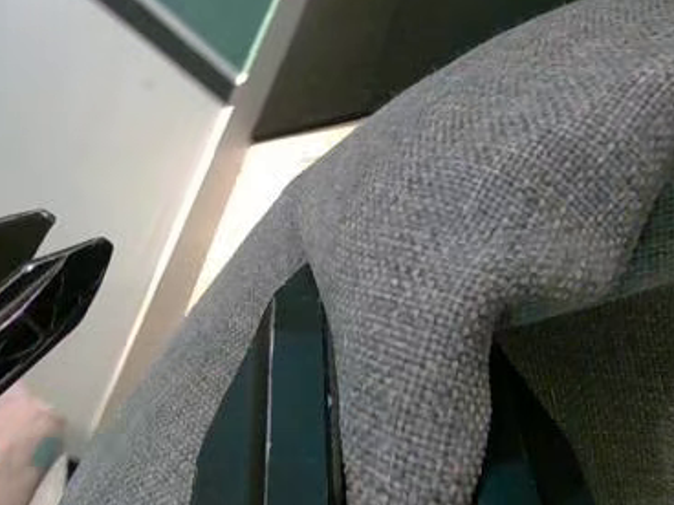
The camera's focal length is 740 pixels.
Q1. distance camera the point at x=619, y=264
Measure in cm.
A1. 7.8 cm.

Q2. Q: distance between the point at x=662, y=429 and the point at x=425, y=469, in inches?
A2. ~2.3 in

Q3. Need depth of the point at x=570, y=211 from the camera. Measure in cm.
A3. It's about 7.3 cm away.

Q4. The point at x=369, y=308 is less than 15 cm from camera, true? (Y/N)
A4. Y

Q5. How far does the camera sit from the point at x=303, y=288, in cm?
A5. Its depth is about 8.8 cm.

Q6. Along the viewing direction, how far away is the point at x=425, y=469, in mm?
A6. I'd say 67 mm.

